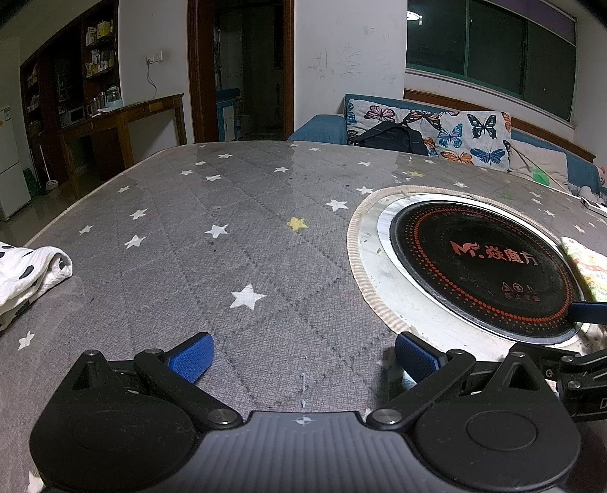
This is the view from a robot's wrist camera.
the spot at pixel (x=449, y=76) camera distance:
185.4 centimeters
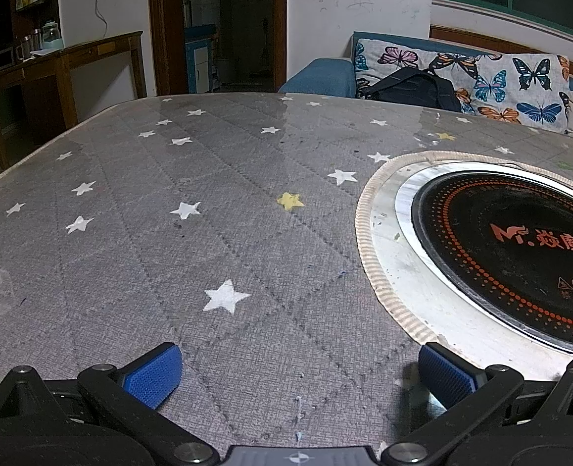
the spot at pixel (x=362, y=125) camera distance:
41.5 centimeters
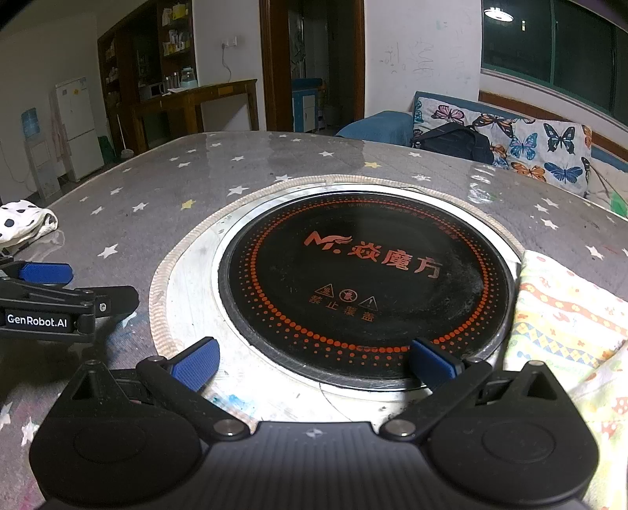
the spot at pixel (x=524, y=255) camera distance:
20.5 centimeters
